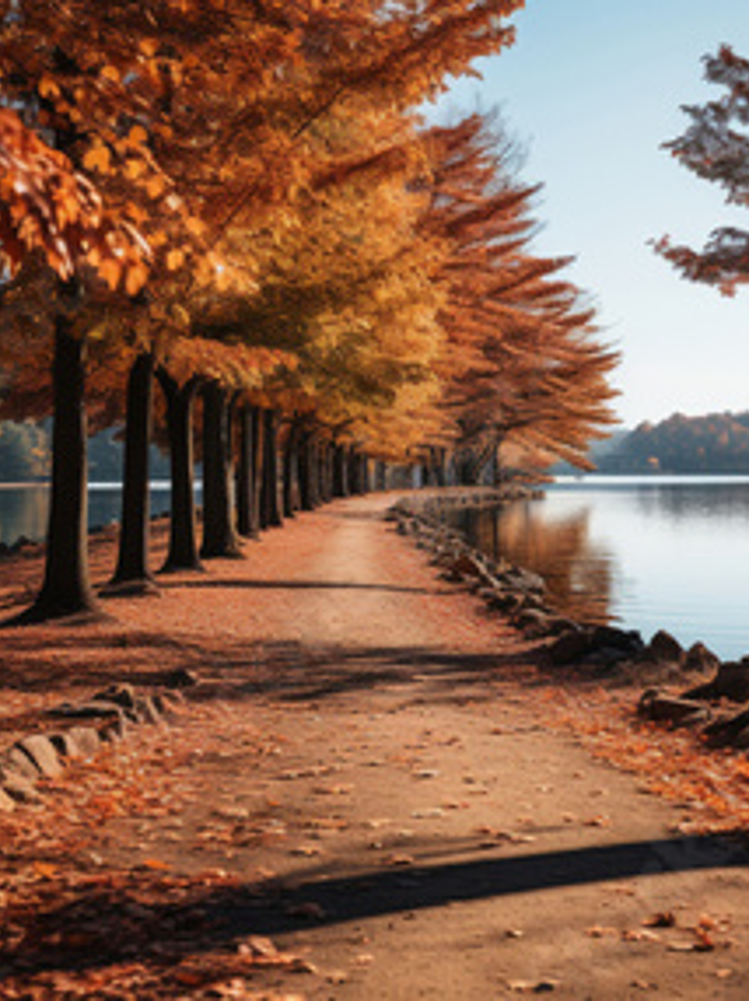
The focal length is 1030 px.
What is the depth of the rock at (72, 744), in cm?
723.2
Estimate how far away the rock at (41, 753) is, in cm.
670.3
